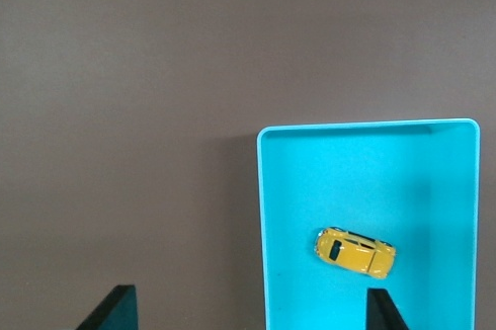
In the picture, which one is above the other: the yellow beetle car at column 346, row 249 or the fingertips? the yellow beetle car at column 346, row 249
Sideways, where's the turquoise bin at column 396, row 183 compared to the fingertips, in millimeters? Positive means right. 170
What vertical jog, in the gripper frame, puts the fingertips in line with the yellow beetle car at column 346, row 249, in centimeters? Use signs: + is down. 9.9
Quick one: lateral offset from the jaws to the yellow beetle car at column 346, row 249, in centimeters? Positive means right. 9.7
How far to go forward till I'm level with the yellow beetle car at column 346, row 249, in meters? 0.323
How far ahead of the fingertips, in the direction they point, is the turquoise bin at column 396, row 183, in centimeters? 36.2
